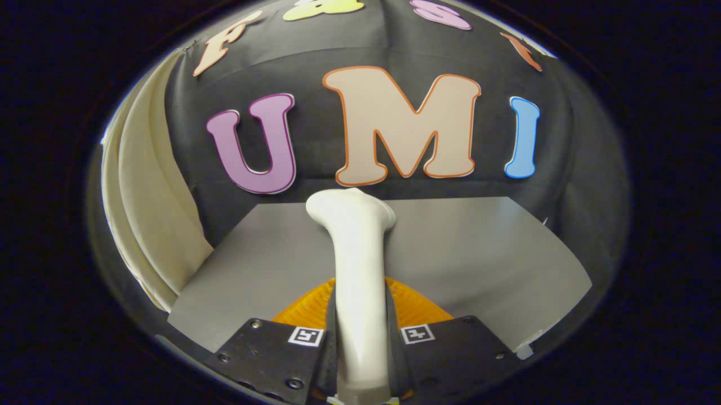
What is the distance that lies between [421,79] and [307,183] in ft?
1.352

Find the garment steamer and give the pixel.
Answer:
(357,270)

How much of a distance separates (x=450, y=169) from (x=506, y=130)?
0.762 feet

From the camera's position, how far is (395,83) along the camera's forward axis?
30.8cm

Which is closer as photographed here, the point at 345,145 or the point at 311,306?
the point at 311,306

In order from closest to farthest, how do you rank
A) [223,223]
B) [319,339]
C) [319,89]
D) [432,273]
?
1. [319,339]
2. [432,273]
3. [319,89]
4. [223,223]

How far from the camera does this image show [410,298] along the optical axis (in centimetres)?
10.8

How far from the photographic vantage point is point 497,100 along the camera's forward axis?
30.5 centimetres

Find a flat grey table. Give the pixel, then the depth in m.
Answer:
(479,252), 0.212 m

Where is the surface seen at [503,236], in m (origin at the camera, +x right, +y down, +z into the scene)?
(0.223, 0.049, 0.235)

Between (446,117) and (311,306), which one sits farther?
(446,117)

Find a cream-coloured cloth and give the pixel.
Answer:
(149, 225)

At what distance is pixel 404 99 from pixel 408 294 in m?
0.415

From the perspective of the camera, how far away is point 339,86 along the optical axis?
1.015 feet

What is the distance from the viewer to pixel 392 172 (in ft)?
1.467

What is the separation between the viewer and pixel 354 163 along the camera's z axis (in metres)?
0.428

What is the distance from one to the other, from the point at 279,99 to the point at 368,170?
29.1 centimetres

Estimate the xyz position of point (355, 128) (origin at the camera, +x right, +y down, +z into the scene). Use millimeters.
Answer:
(-22, -208, 374)

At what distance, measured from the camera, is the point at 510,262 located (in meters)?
0.184

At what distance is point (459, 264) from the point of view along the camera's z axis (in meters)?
0.199
